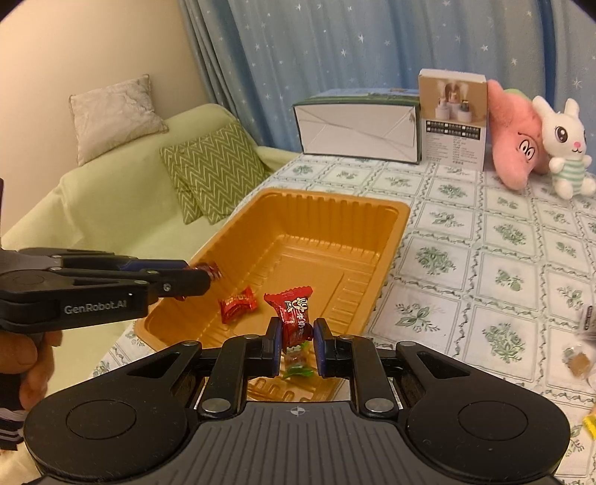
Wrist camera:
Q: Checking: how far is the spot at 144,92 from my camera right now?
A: 107.6 centimeters.
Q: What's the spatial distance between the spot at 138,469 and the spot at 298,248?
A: 36.2 centimeters.
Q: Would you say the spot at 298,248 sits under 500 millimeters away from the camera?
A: Yes.
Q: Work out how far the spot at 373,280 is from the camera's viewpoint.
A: 23.8 centimeters.
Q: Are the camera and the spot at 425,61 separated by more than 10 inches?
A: Yes.
